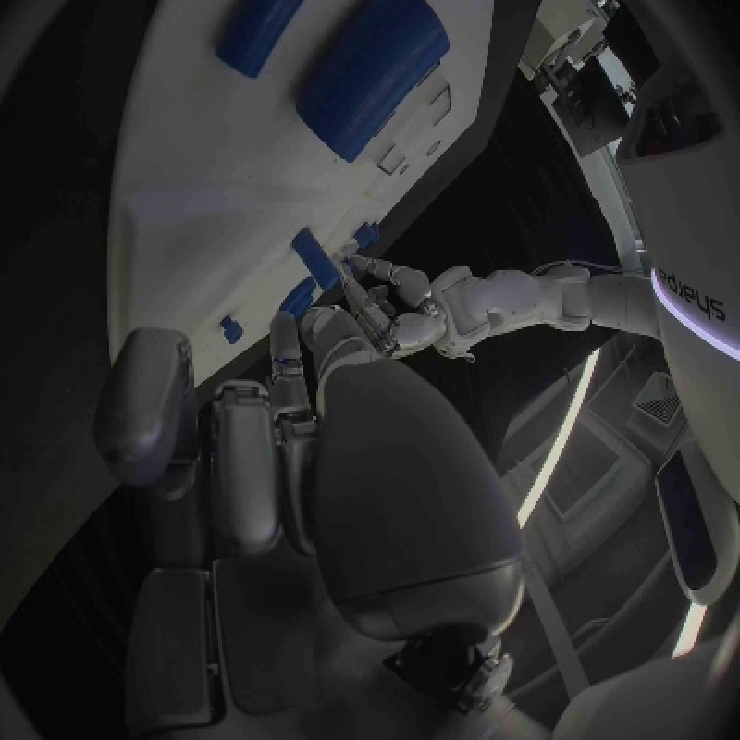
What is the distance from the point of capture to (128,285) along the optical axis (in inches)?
2.61

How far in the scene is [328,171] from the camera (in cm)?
14.2

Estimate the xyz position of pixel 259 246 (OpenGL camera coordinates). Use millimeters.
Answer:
(-69, 64, -142)

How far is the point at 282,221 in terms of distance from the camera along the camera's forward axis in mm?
141

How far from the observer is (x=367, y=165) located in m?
0.18

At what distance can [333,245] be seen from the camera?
27.2 centimetres

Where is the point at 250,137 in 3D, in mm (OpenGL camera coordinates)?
(-44, 73, -74)

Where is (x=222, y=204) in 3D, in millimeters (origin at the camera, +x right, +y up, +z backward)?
(-62, 59, -87)

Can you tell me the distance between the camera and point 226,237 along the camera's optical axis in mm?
106

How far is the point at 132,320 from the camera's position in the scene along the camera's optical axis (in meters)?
0.08

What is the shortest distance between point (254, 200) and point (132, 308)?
71 mm

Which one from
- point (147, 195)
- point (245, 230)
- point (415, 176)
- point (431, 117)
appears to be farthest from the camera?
point (415, 176)

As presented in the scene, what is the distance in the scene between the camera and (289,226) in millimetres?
156

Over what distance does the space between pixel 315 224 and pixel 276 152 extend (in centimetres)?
9.9

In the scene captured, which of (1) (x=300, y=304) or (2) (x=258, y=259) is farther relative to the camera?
(1) (x=300, y=304)

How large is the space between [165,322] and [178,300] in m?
0.01

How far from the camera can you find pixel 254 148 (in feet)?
0.26

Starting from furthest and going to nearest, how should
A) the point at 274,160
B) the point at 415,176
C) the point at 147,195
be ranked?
1. the point at 415,176
2. the point at 274,160
3. the point at 147,195

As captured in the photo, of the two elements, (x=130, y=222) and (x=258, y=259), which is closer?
(x=130, y=222)

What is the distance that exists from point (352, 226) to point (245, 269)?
0.16 metres

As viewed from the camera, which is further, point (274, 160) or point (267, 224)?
point (267, 224)

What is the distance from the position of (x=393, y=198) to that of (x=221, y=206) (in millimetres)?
277

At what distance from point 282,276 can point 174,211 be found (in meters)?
0.15
